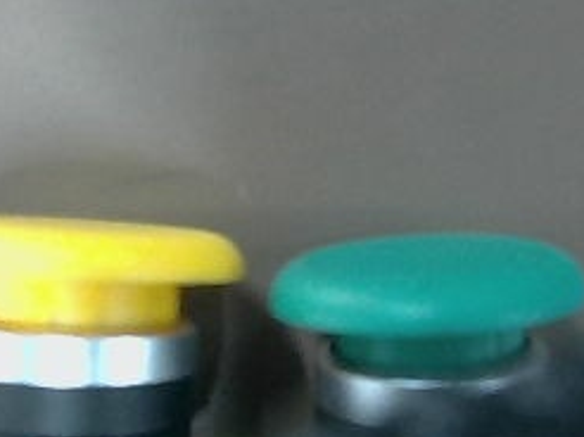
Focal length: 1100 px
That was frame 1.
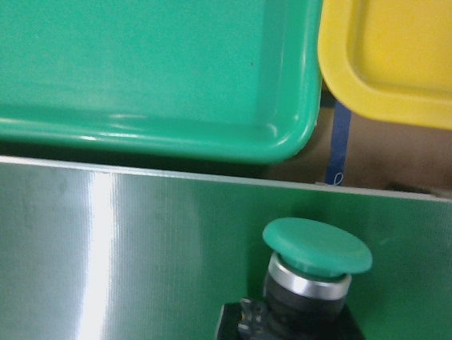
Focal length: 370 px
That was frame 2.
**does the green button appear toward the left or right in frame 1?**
right

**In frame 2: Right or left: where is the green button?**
right

